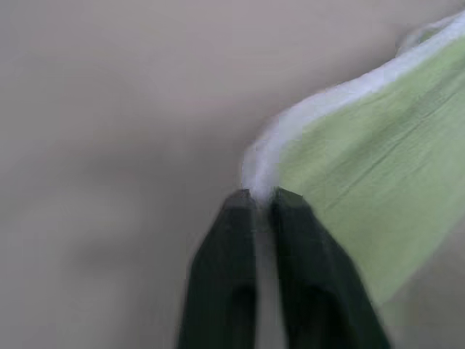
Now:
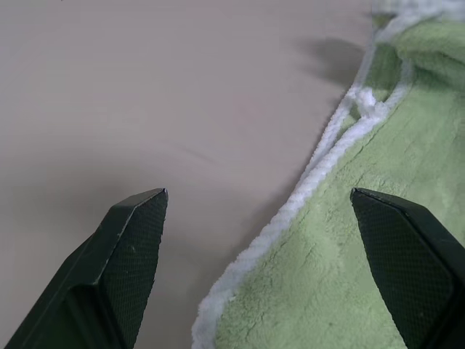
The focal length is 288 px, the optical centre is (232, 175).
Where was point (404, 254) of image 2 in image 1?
on the gripper
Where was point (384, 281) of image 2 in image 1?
on the gripper
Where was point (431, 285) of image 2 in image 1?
on the gripper
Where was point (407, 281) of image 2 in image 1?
on the gripper
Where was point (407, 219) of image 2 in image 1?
on the gripper
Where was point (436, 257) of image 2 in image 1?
on the gripper
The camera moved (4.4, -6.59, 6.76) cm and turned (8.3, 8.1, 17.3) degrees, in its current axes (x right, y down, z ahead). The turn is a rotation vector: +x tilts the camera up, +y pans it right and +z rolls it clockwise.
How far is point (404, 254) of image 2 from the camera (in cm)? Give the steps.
Same point in image 1: it moves with the camera, so can't triangulate
Depth by eye ~ 7.1 cm
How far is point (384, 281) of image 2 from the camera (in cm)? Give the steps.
Same point in image 1: it moves with the camera, so can't triangulate
Depth by eye ~ 8.1 cm
